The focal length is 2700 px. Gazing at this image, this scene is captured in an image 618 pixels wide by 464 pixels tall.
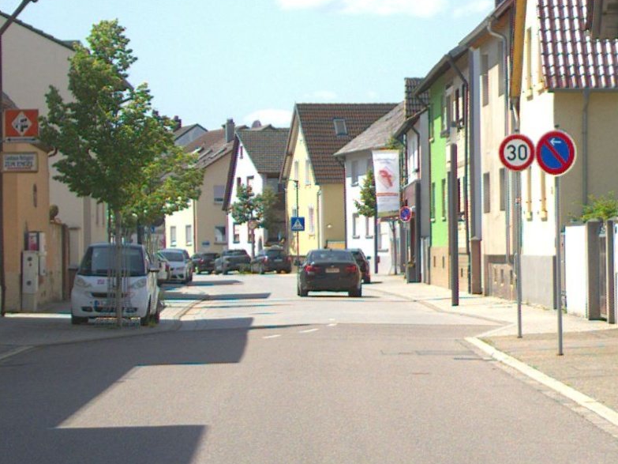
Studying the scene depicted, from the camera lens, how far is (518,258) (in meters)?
74.0

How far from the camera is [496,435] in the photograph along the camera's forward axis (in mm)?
21326

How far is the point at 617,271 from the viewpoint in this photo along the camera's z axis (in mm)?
50480

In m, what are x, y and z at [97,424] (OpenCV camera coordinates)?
(-1.80, 1.62, 23.04)

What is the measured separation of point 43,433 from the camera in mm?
22129

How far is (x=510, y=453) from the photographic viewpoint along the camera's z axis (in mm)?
19484

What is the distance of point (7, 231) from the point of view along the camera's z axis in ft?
177

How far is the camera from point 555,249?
63.9m

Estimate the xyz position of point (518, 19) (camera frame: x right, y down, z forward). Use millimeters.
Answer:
(5270, -5296, 67901)

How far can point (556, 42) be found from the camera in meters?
63.1

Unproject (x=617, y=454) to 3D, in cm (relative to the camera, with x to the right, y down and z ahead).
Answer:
(223, 159, 1940)

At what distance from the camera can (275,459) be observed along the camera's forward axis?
61.8ft
